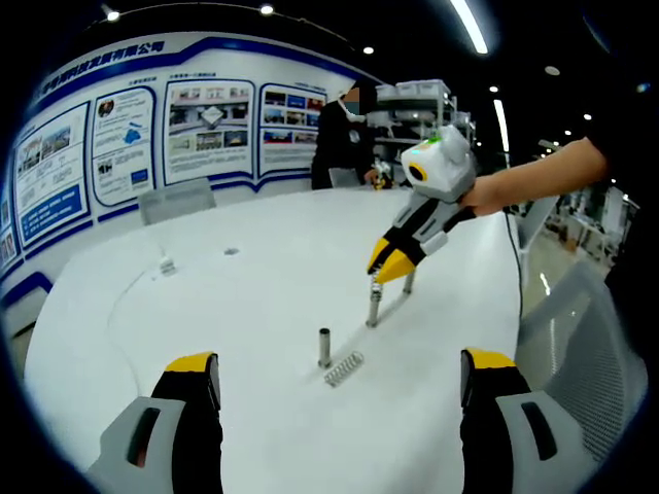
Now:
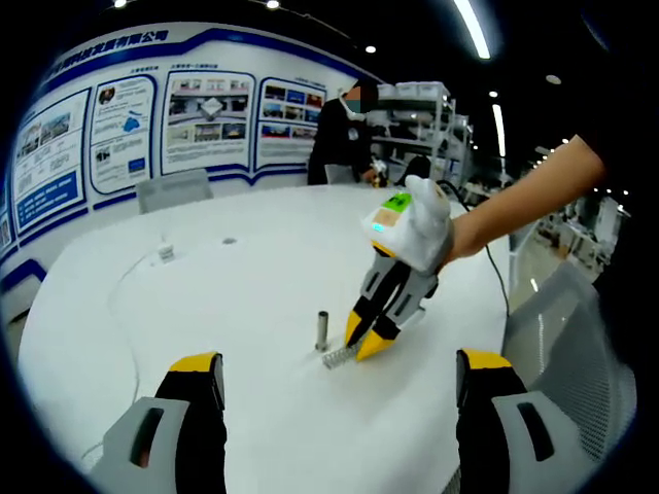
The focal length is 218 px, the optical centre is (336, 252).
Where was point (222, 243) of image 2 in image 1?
[224, 254]
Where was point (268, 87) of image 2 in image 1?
[268, 93]
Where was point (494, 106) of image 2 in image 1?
[496, 101]
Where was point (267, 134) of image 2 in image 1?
[269, 140]
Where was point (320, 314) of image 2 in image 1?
[322, 331]
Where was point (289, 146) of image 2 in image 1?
[292, 151]
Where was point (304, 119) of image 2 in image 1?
[306, 124]
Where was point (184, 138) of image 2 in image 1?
[186, 147]
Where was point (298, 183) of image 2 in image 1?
[302, 188]
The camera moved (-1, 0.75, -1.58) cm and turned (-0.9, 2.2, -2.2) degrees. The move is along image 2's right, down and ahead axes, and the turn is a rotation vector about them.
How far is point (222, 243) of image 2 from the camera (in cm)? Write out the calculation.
Same point in image 1: (224, 254)
Lens distortion: too large to triangulate
Depth ≈ 49.5 cm
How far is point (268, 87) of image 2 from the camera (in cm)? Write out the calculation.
Same point in image 1: (268, 93)
Lens distortion: too large to triangulate
Depth ≈ 181.7 cm
